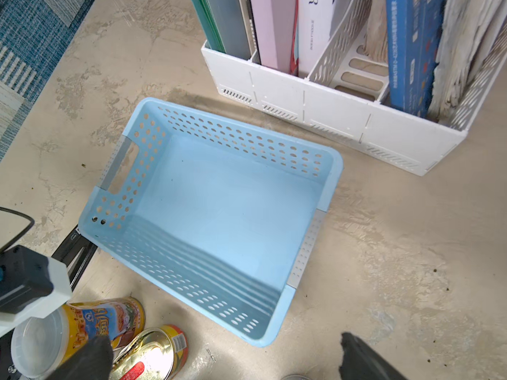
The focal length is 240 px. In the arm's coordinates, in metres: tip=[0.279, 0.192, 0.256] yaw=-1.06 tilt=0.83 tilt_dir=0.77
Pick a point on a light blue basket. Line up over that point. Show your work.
Light blue basket: at (205, 212)
Spot straight below the gripper: (268, 322)
Offset right in the image ~ -0.101 m
Offset up in the image ~ 0.144 m
Image right, in the arm's axes = (cos(yaw), sin(yaw)) = (cos(-1.06), sin(-1.06)) = (0.489, -0.872)
Image up, in the arm's axes = (-sin(yaw), cos(yaw)) = (0.872, 0.489)
Move = offset right * image right + offset up * image up = -0.101 * (0.489, -0.872) + 0.144 * (0.872, 0.489) = (0.076, 0.158) m
Target = tip + move = (0.279, 0.192) + (0.076, 0.158) = (0.355, 0.350) m
Length of the move = sqrt(0.076**2 + 0.158**2) = 0.175 m
Already lined up (within 0.02 m)? 0.175 >= 0.02, so no
